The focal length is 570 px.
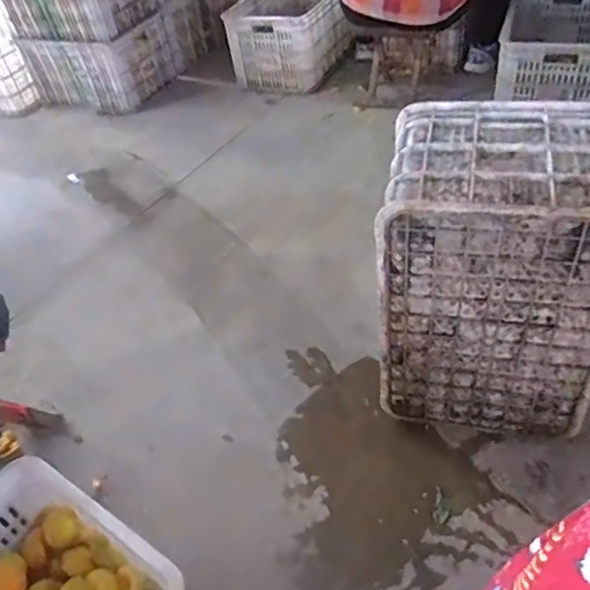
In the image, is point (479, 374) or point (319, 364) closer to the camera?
point (479, 374)

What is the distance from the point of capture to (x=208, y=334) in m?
1.368

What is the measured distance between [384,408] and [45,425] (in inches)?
28.25

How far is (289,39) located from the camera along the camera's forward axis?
2164 mm

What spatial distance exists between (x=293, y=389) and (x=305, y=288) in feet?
0.851

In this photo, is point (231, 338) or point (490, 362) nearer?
point (490, 362)

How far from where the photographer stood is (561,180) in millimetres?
763

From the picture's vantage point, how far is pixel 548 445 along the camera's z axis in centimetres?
102.5

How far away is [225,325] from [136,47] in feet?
5.020

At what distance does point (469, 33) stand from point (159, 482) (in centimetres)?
198.8

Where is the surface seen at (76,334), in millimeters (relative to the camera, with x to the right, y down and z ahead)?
(-506, 91, 1319)

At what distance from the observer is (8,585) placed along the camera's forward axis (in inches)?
29.82

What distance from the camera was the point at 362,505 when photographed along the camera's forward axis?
98.9 centimetres

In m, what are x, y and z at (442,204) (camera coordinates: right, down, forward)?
(0.195, -0.119, 0.763)

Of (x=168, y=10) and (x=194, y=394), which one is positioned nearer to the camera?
(x=194, y=394)

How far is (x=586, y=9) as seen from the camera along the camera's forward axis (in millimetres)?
2077

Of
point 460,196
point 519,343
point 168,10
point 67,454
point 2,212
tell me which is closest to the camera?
point 460,196

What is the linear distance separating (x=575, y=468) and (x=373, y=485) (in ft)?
1.180

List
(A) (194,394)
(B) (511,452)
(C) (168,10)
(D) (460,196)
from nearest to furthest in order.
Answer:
(D) (460,196)
(B) (511,452)
(A) (194,394)
(C) (168,10)

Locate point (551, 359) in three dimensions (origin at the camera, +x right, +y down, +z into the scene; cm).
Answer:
(40.5, 10.2, 89.8)

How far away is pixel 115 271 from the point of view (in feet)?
4.697

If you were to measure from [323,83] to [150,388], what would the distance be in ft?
4.963

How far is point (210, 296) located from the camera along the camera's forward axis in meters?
1.431
